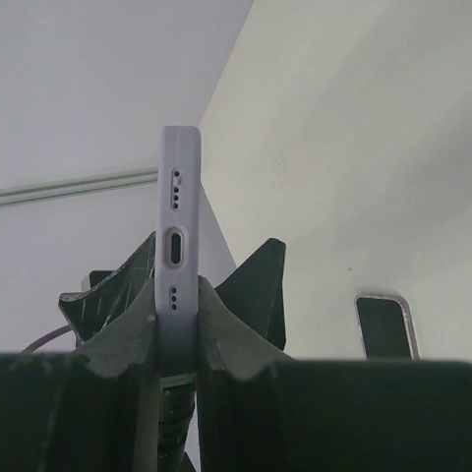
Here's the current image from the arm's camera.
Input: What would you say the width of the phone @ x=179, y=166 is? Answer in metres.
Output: ~0.012 metres.
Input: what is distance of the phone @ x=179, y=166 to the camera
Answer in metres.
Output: ~0.111 metres.
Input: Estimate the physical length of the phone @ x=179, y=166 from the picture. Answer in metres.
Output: ~0.071 metres.
